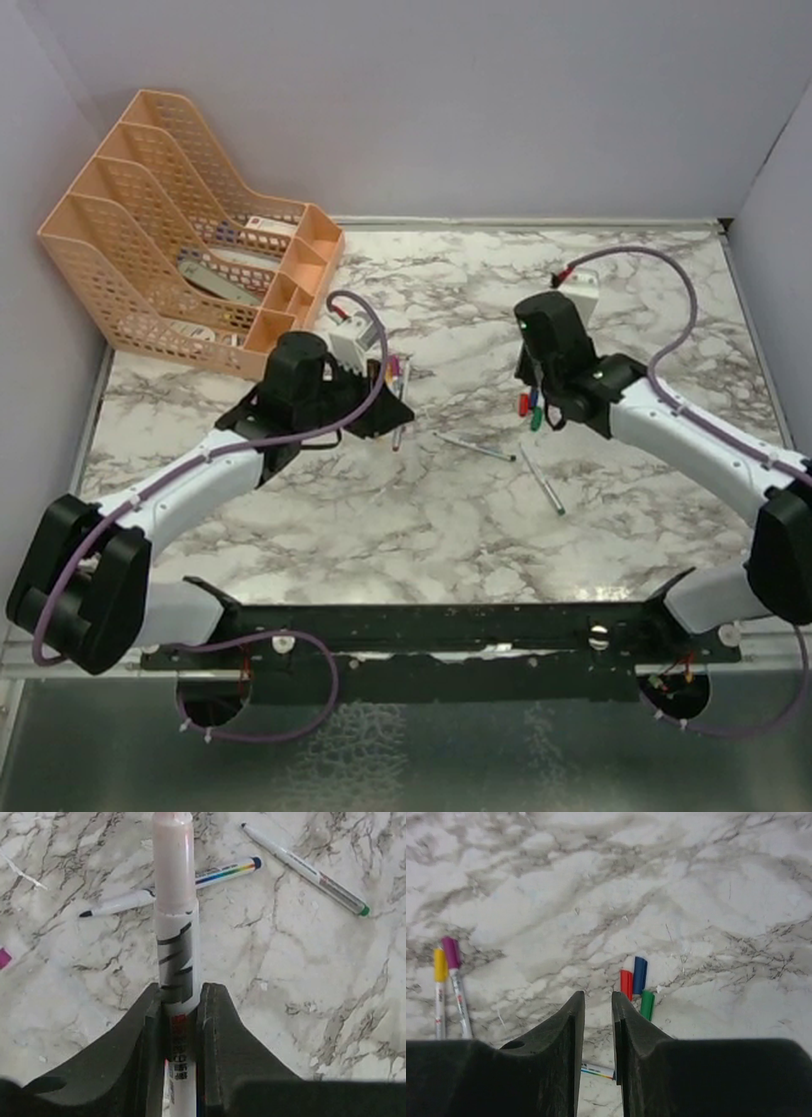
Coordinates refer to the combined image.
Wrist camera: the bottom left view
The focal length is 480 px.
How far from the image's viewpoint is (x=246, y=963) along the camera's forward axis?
32.7 centimetres

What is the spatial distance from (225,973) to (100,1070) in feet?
0.78

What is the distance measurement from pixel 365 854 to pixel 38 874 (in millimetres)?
274

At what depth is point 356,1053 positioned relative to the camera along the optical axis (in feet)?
1.21

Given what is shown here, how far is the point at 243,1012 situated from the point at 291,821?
0.510 ft

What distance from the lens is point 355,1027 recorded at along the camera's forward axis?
371 mm

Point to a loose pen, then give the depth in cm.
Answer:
[228,873], 32.0 cm

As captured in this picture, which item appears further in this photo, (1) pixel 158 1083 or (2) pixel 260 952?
(2) pixel 260 952

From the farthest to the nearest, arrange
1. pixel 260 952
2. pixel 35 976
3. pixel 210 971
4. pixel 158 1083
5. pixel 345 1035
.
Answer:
pixel 345 1035
pixel 260 952
pixel 210 971
pixel 35 976
pixel 158 1083

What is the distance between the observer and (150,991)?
0.14 metres

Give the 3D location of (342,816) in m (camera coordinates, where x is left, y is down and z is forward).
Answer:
(-0.117, -0.125, 0.395)

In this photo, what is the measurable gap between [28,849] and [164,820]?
19.5 centimetres

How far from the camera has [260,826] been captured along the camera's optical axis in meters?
0.35

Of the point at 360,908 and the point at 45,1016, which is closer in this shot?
the point at 45,1016

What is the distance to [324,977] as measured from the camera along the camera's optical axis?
0.36 metres

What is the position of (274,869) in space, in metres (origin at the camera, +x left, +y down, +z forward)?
(-0.053, -0.070, 0.349)

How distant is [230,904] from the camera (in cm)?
32.5

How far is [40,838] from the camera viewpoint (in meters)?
0.27
